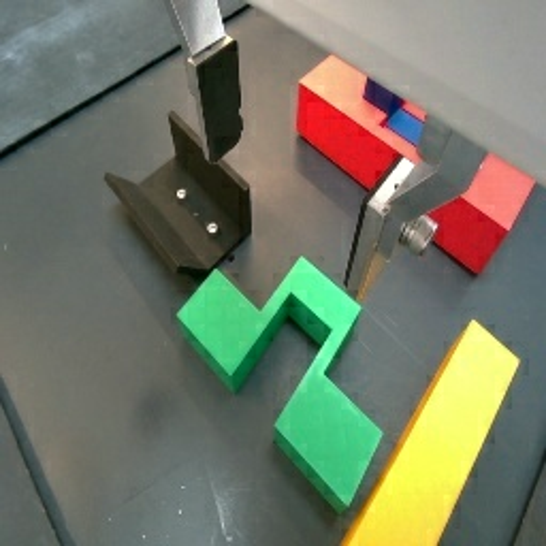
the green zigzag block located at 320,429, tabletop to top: 30 mm
